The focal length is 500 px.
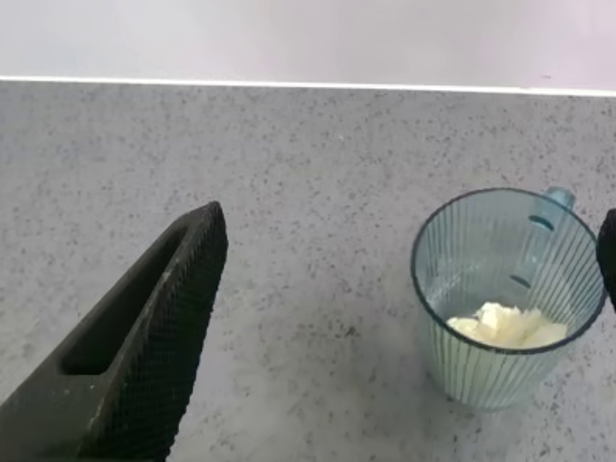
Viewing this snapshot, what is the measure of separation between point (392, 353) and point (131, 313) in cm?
24.0

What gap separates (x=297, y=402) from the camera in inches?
11.87

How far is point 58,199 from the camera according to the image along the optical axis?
444mm

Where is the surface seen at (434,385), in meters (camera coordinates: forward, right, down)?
(0.289, 0.076, 0.091)

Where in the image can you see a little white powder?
[509, 329]

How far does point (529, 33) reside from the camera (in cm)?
37.6

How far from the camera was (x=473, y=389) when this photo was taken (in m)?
0.246

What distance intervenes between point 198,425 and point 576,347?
0.232m

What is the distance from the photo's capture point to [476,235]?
0.249 meters

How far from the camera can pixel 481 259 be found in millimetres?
260

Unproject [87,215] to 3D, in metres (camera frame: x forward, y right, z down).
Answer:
(0.426, -0.175, -0.012)

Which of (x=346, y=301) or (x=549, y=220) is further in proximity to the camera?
(x=346, y=301)

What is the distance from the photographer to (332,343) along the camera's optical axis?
31.9 cm

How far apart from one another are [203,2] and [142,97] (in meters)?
0.119

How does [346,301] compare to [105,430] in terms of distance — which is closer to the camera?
[105,430]

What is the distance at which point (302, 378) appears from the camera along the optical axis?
1.016 feet

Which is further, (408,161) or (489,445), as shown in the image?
(408,161)

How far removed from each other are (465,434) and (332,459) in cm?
7.6
